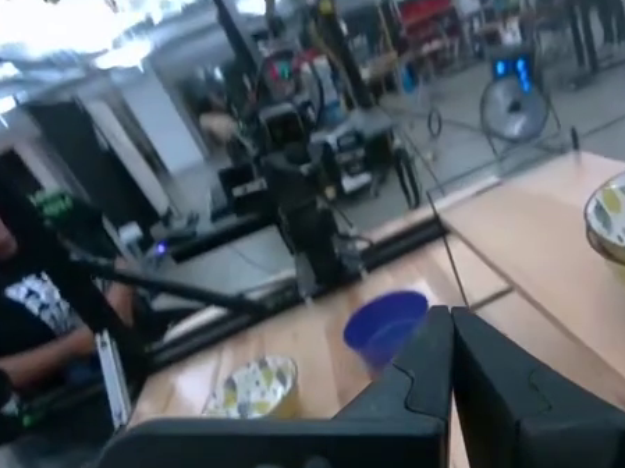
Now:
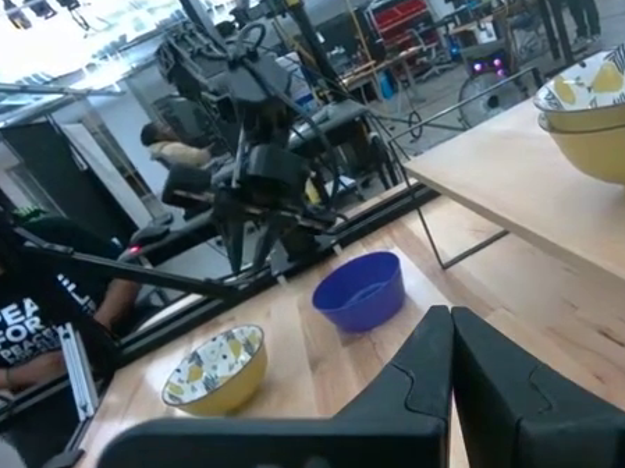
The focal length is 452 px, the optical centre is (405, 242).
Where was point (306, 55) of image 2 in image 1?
[336, 59]
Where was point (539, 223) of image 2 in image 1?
[579, 326]
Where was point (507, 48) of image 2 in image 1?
[532, 50]
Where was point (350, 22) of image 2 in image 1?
[374, 14]
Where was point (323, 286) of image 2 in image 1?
[353, 320]
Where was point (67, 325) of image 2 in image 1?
[104, 332]
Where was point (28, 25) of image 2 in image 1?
[56, 0]
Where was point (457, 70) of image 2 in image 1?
[479, 67]
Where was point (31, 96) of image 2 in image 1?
[56, 69]
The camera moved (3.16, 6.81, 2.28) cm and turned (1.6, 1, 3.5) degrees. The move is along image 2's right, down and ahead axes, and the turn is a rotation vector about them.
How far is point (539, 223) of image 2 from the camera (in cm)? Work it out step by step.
In image 1: (579, 326)
Lens distortion: small
Corrected for the turn = (579, 326) rotated by (-1.6, -1, -3.5) degrees = (576, 328)
Disparity in y = 328 − 223 = 105 px
Pixels from centre = 328 − 242 = 86 px
Depth = (focal length × move down − pixels from centre × move ahead) / disparity = (452 × 6.81 − 86 × 2.28) / 105 = (3078.12 − 196.08) / 105 = 2882.04 / 105 = 27.4 cm
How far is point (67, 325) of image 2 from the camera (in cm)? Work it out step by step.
In image 1: (104, 332)
Lens distortion: small
Corrected for the turn = (104, 332) rotated by (-1.6, -1, -3.5) degrees = (97, 365)
Disparity in y = 365 − 325 = 40 px
Pixels from centre = 365 − 242 = 123 px
Depth = (focal length × move down − pixels from centre × move ahead) / disparity = (452 × 6.81 − 123 × 2.28) / 40 = (3078.12 − 280.44) / 40 = 2797.68 / 40 = 69.9 cm
